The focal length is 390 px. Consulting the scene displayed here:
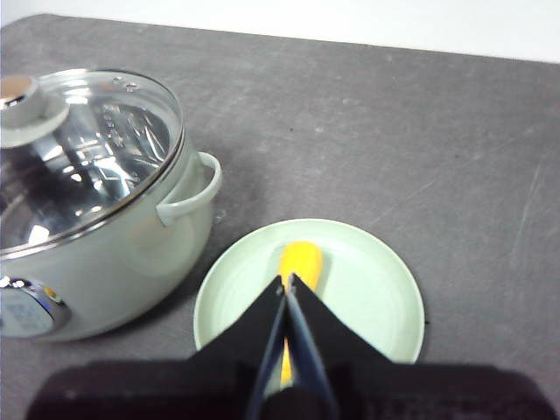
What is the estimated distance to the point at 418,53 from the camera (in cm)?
70.6

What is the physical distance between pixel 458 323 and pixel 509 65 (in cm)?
50.2

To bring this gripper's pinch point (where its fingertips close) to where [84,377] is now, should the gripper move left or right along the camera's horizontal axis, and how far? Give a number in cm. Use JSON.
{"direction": "left", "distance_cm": 2.8}

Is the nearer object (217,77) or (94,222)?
(94,222)

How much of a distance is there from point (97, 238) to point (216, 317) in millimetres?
134

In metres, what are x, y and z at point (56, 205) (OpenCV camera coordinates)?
(-0.242, -0.004, 0.416)

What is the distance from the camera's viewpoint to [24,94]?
305 millimetres

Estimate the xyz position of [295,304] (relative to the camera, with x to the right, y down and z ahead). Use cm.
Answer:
(0.2, 2.6, 10.6)

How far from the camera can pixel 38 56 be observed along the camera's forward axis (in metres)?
0.81

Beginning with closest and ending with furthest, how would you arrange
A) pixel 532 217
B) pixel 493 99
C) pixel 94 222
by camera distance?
1. pixel 94 222
2. pixel 532 217
3. pixel 493 99

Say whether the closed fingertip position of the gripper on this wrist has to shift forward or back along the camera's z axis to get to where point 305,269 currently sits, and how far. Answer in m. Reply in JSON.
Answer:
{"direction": "forward", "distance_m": 0.227}

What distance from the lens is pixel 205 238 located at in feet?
1.28

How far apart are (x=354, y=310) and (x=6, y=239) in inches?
13.32

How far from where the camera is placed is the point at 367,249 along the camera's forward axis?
397 millimetres

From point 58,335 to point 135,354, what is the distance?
0.07 m

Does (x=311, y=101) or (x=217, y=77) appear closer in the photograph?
(x=311, y=101)

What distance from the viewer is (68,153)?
0.41m

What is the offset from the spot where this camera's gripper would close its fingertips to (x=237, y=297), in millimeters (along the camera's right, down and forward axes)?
(-48, 61, 250)

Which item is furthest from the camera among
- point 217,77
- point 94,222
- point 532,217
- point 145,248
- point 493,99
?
point 217,77

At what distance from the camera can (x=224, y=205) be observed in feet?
1.57

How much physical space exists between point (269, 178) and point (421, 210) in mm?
189

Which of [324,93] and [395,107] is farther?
[324,93]

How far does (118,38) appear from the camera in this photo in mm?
843

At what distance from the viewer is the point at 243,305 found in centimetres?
37.8

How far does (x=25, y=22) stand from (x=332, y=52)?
77.8 centimetres

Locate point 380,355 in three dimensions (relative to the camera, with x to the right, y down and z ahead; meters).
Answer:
(0.019, 0.031, 0.082)

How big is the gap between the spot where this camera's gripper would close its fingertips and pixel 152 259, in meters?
0.23
